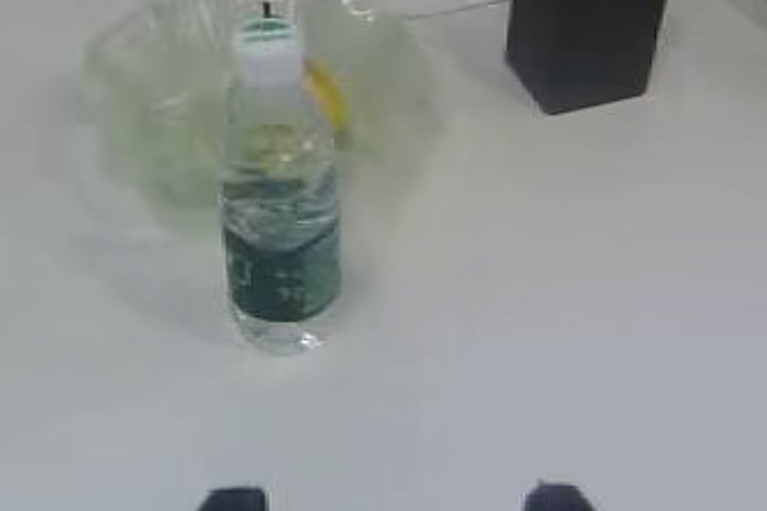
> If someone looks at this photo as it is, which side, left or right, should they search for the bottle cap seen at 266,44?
left
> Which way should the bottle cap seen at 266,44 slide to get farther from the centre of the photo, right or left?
left
